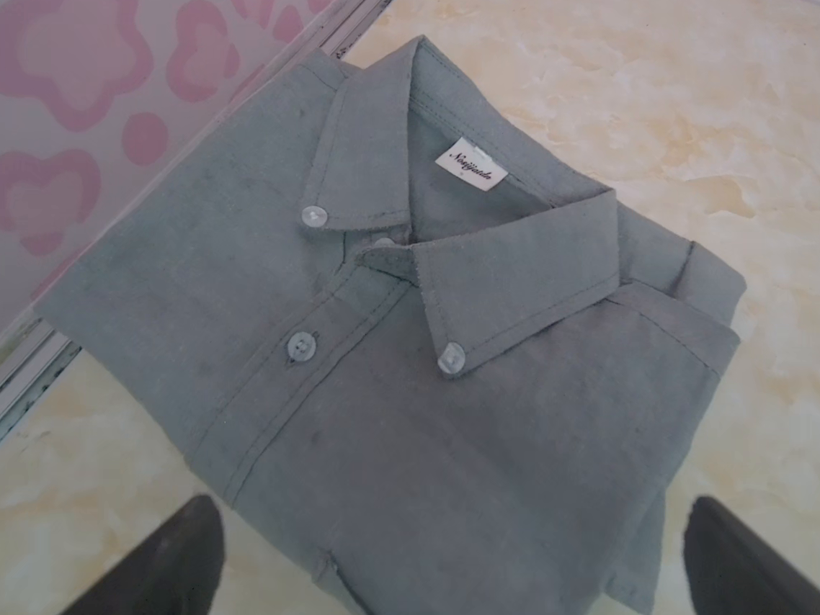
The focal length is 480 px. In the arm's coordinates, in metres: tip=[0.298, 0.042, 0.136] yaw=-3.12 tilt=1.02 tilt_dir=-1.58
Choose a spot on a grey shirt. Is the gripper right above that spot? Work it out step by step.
Grey shirt: at (372, 340)
Where the gripper would land: (430, 548)
Error right in the picture ≈ -0.027 m
Error up in the picture ≈ 0.078 m
Picture right, in the arm's axes = (cos(yaw), sin(yaw)) = (cos(-3.12), sin(-3.12)) = (-1.000, -0.022)
Picture up, in the arm's axes = (-sin(yaw), cos(yaw)) = (0.022, -1.000)
Move = error right × picture right + error up × picture up = -0.027 × (-1.000, -0.022) + 0.078 × (0.022, -1.000) = (0.029, -0.077) m
Goal = tip + move = (0.298, 0.042) + (0.029, -0.077) = (0.327, -0.035) m
Distance to move = √(0.029² + (-0.077)²) = 0.082 m
Lined up (within 0.02 m)? 0.082 ≥ 0.02, so no
